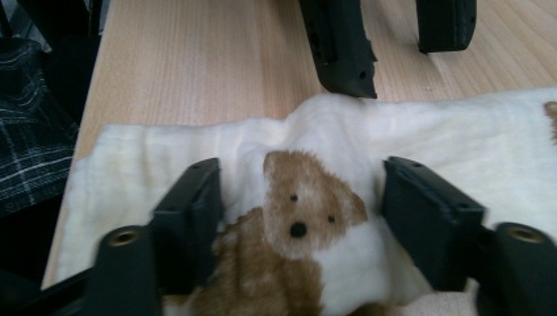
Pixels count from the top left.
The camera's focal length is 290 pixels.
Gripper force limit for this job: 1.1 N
Say which is nearer to the lens: the towel located at (309,211) or the spot at (133,69).
the towel located at (309,211)
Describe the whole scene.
A soft, cream-colored cloth printed with brown teddy bears lies bunched up on a light wood-grain surface. Two black gripper fingers reach in from the bottom of the view, and more black mechanical parts are visible at the top. Dark plaid fabric shows at the left edge.
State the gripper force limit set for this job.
1.1 N
Work out how far the spot at (410,84) is from the camera's viewpoint.
5.3 in
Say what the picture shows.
A black gripper is positioned over a fuzzy cream cloth with a brown teddy bear print on a light wooden surface.
